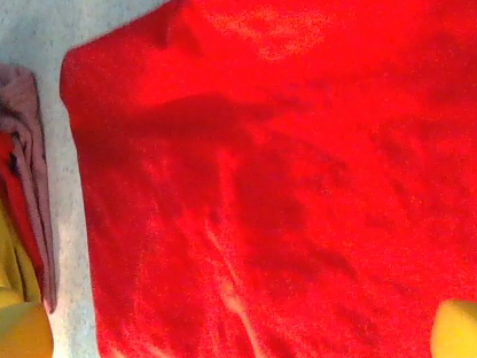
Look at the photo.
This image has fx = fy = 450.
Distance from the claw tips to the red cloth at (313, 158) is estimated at 10.9 centimeters.
